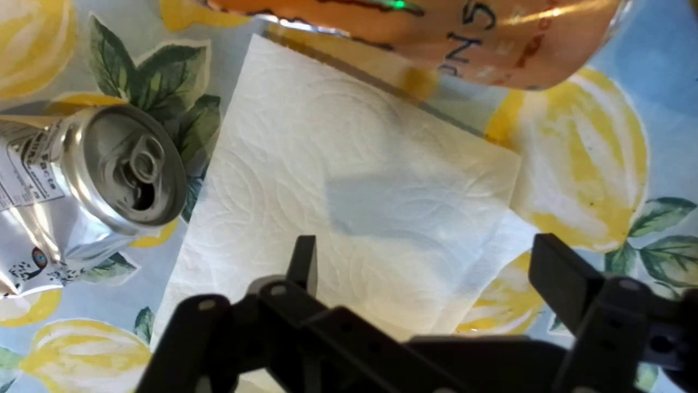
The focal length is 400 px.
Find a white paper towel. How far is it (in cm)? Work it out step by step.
Location: (340, 167)
Edge pixels: (204, 185), (487, 282)
Size in pixels = sqrt((487 - 204)^2 + (282 - 185)^2) = 299 px
Actual size ≈ 14.9 cm
Depth = focal length * actual size / size in pixels = 400 * 14.9 / 299 = 19.9 cm
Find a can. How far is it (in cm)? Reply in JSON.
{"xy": [93, 175], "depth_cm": 15.3}
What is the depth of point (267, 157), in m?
0.19
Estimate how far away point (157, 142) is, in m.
0.18
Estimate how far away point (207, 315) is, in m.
0.10
